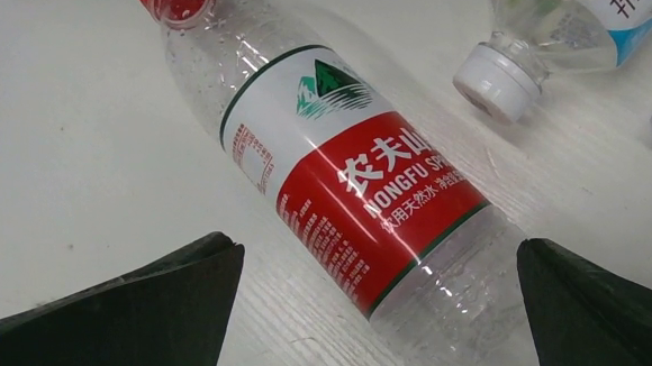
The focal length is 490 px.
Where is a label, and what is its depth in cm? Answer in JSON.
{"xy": [370, 195], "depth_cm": 15.9}
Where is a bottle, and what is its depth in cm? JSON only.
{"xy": [407, 235], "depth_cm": 15.3}
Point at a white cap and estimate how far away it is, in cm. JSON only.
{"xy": [496, 85], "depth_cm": 17.2}
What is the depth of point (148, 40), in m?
0.272
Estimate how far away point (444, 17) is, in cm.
22.7
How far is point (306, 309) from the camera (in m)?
0.225
